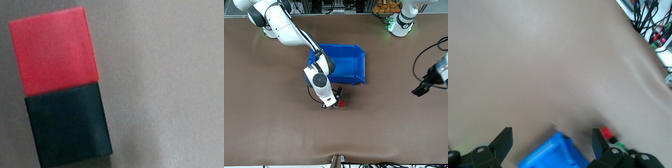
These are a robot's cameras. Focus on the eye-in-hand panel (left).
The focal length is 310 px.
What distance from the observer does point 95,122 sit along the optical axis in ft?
0.441

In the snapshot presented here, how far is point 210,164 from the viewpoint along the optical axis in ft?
0.584

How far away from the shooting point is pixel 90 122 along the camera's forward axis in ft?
0.439

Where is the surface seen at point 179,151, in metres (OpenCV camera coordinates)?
(0.039, 0.039, 0.177)

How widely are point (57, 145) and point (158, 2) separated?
0.099 metres

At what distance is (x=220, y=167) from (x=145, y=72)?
0.071 meters

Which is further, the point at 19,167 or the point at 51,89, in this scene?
the point at 19,167

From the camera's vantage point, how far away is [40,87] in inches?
5.08

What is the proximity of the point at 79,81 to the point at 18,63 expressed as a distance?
0.025 meters

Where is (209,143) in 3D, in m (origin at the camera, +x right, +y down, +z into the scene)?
(0.056, 0.035, 0.178)

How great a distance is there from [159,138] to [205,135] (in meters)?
0.027

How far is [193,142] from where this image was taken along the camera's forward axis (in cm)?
17.8

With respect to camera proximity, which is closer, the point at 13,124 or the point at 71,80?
the point at 71,80

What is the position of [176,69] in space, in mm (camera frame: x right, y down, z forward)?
(36, -8, 179)

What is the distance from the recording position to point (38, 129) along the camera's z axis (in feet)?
0.431

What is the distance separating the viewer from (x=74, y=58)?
13.0 cm

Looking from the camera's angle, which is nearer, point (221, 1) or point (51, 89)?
point (51, 89)

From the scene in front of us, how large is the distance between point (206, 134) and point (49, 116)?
0.095 metres

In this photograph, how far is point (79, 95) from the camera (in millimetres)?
132

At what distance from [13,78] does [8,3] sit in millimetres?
41

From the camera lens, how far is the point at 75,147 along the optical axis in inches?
5.28
